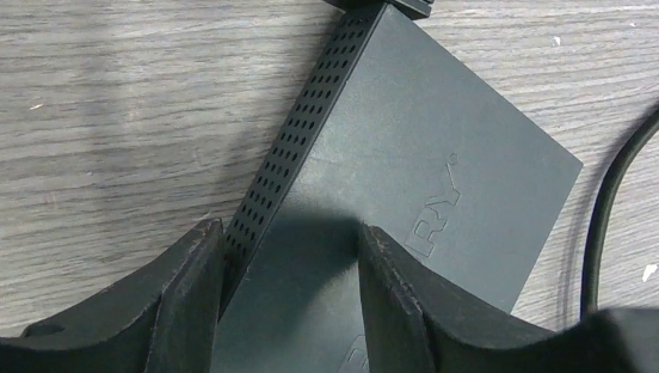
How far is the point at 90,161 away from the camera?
0.449 feet

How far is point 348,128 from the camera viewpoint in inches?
5.62

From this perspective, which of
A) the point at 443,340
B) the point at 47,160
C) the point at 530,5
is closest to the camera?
the point at 443,340

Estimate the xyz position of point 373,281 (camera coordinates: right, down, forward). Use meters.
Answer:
(0.009, 0.021, 0.116)

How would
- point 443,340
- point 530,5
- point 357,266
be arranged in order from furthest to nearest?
point 530,5, point 357,266, point 443,340

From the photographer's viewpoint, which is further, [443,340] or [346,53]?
[346,53]

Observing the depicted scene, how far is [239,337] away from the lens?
5.49 inches

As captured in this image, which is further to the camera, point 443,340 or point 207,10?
point 207,10

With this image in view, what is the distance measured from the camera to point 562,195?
0.185 meters

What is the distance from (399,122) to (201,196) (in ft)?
0.205

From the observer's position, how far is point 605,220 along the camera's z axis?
23.2 centimetres

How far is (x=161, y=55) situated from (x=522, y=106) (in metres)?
0.138

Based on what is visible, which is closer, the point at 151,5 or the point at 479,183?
the point at 151,5

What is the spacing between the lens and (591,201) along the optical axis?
23.3 cm

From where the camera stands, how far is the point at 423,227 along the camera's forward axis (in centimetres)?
16.0

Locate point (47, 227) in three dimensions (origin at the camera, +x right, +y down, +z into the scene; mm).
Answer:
(-76, 11, 135)

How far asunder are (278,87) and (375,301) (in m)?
0.075

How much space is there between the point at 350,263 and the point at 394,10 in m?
0.073

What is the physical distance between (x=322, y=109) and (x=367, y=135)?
1.5 centimetres

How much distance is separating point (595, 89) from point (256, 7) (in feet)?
0.498

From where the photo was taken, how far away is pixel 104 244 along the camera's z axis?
0.142 metres

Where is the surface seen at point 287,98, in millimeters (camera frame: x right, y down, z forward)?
(-13, -27, 160)

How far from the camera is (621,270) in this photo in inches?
9.91
